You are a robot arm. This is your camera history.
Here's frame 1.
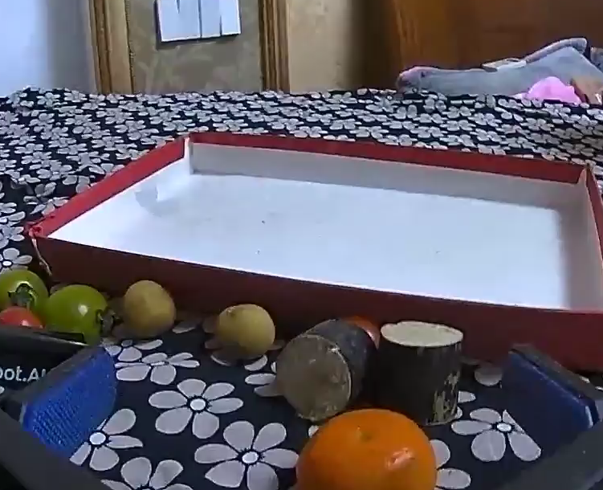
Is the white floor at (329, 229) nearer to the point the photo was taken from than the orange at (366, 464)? no
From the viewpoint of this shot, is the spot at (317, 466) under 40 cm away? yes
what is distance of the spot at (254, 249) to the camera approximately 38.5 cm
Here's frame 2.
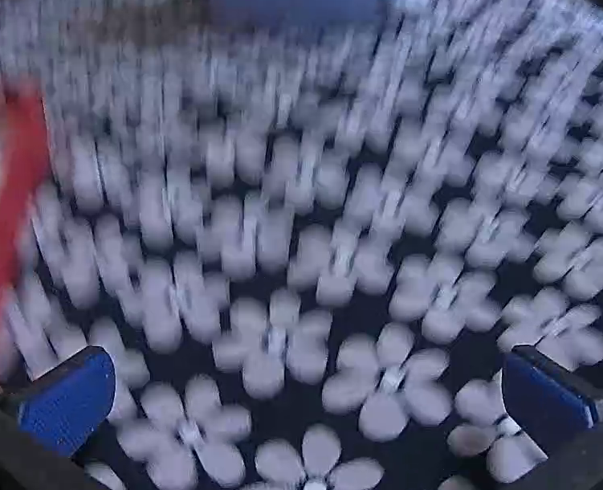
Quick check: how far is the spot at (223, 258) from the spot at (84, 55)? approximately 24.0 cm
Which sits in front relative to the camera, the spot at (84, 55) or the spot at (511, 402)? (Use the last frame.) the spot at (511, 402)
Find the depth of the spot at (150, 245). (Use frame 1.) approximately 39.2 cm
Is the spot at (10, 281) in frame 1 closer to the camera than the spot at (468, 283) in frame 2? no
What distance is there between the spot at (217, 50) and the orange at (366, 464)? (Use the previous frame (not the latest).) approximately 111.9 cm
